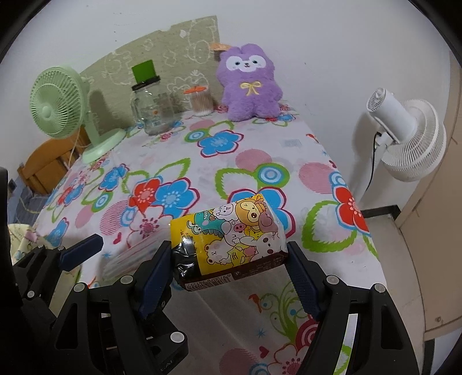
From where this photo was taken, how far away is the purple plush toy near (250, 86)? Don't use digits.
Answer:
thirty-two centimetres
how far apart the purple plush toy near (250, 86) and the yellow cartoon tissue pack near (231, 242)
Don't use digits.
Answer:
thirty-four centimetres
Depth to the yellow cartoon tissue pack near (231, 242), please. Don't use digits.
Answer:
eleven centimetres
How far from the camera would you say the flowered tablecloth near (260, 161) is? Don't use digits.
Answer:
twenty-five centimetres
